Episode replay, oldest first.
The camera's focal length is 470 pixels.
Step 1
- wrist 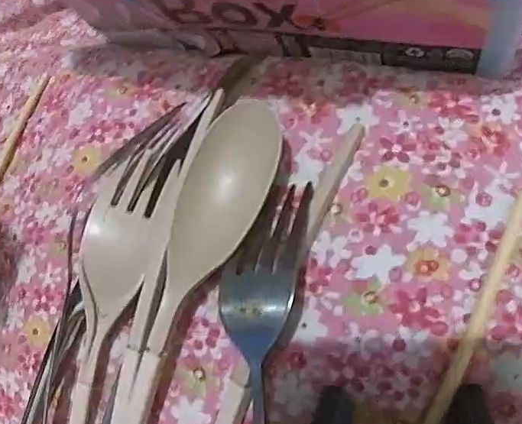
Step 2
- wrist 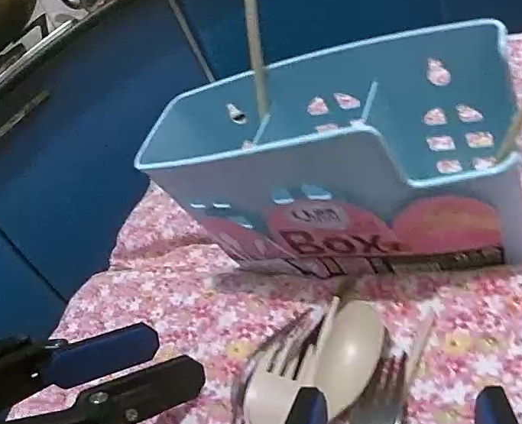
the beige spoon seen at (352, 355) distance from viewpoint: 0.202 m
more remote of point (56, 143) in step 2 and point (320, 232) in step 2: point (56, 143) in step 2
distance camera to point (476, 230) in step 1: 0.123 m
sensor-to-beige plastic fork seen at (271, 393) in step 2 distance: 0.204 m
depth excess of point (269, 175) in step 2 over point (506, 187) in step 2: 0.034 m
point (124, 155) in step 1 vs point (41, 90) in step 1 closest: point (124, 155) in step 1
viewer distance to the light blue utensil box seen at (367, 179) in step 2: 0.190 m
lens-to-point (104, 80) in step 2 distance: 0.626 m
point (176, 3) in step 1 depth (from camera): 0.149 m
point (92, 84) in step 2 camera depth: 0.618 m
